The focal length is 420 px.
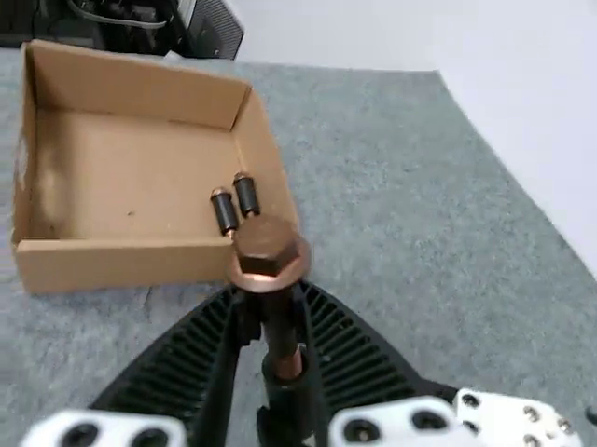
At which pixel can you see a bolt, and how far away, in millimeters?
(269,254), 111 millimeters

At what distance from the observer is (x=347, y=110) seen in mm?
585

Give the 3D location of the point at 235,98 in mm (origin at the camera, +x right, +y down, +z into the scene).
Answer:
(-54, -124, 440)

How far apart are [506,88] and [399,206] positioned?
0.869 feet

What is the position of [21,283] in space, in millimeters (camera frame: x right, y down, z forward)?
(-185, 46, 297)

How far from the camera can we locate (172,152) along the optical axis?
0.434 meters

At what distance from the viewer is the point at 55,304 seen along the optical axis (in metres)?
0.306

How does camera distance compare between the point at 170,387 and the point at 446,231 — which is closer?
the point at 170,387

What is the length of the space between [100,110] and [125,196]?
0.100 metres

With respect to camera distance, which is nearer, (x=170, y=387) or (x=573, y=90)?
(x=170, y=387)

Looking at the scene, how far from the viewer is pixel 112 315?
1.035 ft

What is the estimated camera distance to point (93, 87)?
39.5 centimetres

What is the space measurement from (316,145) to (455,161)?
20.6 centimetres

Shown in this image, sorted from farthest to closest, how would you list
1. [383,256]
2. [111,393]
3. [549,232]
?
[549,232], [383,256], [111,393]

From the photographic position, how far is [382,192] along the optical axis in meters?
0.506

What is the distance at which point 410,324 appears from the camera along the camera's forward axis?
1.312 feet

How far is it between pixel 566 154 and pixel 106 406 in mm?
642

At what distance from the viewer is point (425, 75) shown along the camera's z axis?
0.701 metres
